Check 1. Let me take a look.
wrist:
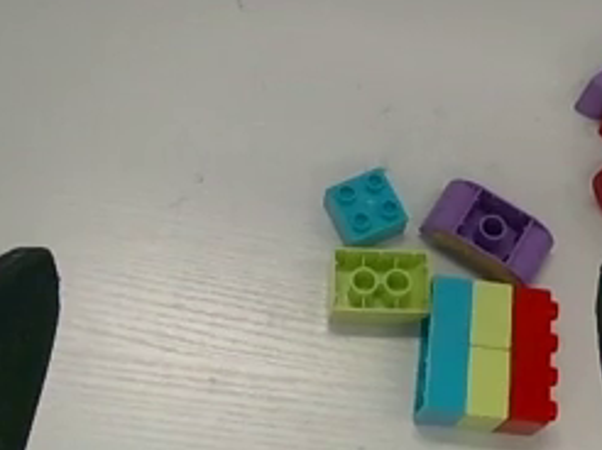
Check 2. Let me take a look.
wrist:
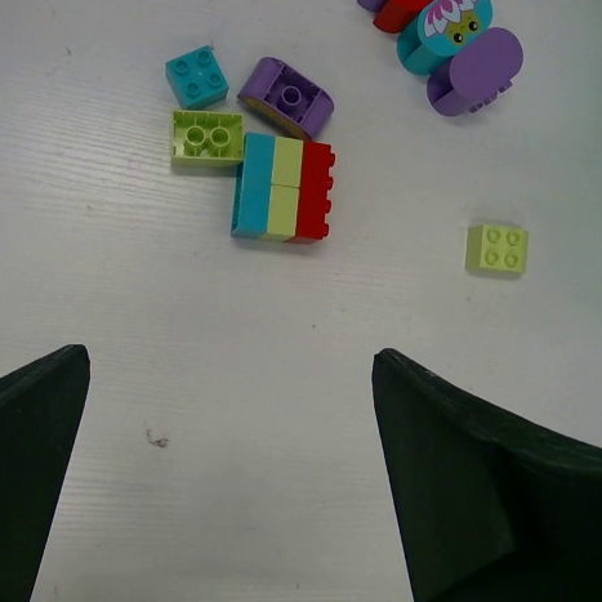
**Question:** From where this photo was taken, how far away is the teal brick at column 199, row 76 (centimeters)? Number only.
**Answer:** 32.7

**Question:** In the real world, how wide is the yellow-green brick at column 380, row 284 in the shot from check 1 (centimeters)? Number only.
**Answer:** 4.7

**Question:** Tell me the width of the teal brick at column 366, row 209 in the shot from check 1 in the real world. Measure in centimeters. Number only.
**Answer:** 3.6

